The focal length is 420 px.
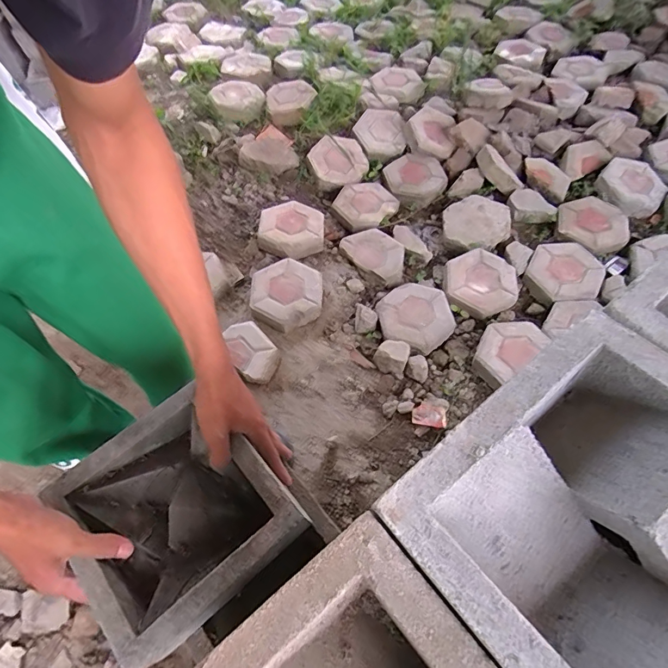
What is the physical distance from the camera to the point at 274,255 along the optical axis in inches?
50.51

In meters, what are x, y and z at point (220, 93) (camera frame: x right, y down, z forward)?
(-0.405, -0.859, 1.517)

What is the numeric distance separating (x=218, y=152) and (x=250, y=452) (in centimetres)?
128.5

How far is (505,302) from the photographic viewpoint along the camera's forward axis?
1.163 m

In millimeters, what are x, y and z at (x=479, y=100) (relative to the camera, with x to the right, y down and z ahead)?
(509, -815, 1486)

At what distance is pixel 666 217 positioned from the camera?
1292 millimetres

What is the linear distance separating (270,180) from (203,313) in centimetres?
112.1

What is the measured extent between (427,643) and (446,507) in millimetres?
63

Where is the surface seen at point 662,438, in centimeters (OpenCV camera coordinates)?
(19.6, 6.2, 25.4)

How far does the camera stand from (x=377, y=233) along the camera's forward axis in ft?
4.199

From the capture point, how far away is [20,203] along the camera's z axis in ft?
1.464

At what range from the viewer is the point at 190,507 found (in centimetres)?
44.1

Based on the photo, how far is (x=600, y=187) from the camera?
133.2 cm

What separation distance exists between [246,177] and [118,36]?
1209 millimetres

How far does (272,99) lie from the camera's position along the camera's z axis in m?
1.519

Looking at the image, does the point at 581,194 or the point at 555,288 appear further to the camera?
the point at 581,194

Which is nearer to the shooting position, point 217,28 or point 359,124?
point 359,124

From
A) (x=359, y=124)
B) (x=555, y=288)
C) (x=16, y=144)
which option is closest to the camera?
(x=16, y=144)

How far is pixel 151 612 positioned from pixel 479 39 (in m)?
2.048

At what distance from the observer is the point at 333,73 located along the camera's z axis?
5.246 ft

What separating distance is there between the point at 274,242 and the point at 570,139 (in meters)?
1.066

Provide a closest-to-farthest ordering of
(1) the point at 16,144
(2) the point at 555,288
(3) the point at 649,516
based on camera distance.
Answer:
1. (3) the point at 649,516
2. (1) the point at 16,144
3. (2) the point at 555,288

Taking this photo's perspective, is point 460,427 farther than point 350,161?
No
